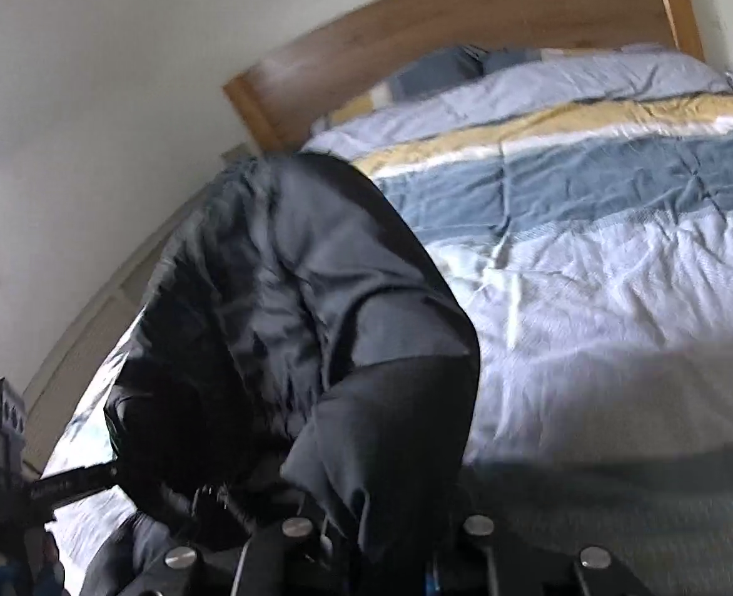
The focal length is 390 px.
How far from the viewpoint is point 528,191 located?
552 mm

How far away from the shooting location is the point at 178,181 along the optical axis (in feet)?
5.62

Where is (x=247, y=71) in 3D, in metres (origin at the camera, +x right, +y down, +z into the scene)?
(-0.508, -0.983, 1.380)

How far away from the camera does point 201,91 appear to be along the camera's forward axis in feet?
4.92

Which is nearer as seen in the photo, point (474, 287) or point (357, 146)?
point (474, 287)

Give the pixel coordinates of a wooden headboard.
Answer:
(456, 19)

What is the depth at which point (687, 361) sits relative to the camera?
22.9 centimetres

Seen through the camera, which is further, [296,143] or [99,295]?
[296,143]

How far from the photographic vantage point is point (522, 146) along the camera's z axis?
2.328 feet

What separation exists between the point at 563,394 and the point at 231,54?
5.759ft

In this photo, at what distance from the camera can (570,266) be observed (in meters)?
0.39

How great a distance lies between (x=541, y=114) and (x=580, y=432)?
84.5cm

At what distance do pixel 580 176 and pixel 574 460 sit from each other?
0.47 meters

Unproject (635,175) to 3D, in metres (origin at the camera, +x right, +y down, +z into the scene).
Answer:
(0.405, -0.206, 0.464)

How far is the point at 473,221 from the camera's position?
545mm

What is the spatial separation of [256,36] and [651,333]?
168.2 cm

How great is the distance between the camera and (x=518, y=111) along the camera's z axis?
86.8cm

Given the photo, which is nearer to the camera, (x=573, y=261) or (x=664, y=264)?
(x=664, y=264)
